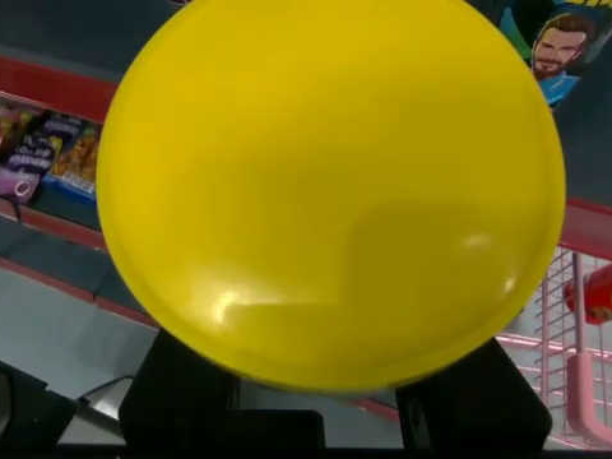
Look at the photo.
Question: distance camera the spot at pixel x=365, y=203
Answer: 70 millimeters

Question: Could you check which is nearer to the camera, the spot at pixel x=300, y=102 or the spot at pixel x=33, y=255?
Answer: the spot at pixel x=300, y=102

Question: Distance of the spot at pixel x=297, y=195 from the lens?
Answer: 70 millimeters

